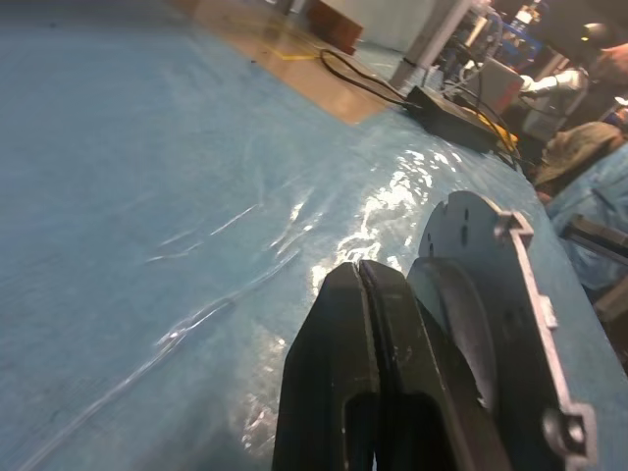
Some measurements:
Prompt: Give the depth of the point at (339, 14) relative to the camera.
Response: 86.0cm, roughly.

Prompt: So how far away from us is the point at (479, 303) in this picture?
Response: Somewhere near 8.8cm.

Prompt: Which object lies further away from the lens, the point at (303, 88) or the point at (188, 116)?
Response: The point at (303, 88) is the farther one.

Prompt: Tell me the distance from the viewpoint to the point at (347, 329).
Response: 6.7cm from the camera.

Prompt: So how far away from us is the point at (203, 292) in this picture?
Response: It's 17.4cm away.

